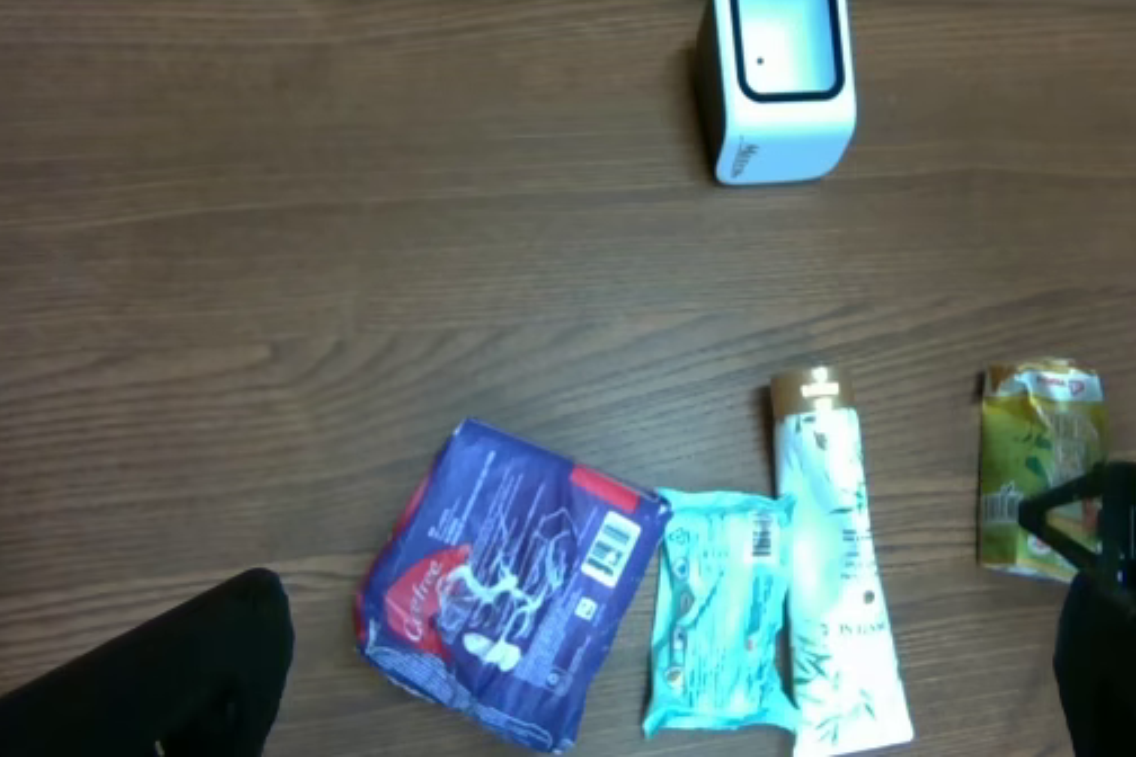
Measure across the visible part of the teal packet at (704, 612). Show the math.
Physical span ~ 6.9 cm
Opposite edges: (657, 612), (783, 612)
Span in pixels = 783 - 657 = 126 px
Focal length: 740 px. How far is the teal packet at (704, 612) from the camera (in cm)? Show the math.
Distance = focal length * physical span / span in pixels = 740 * 6.9 / 126 = 40.5 cm
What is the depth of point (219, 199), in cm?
43.9
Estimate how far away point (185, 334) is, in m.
0.41
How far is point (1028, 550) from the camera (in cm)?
43.1
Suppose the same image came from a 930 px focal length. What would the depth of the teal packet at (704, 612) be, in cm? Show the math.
Distance = focal length * physical span / span in pixels = 930 * 6.9 / 126 = 50.9 cm
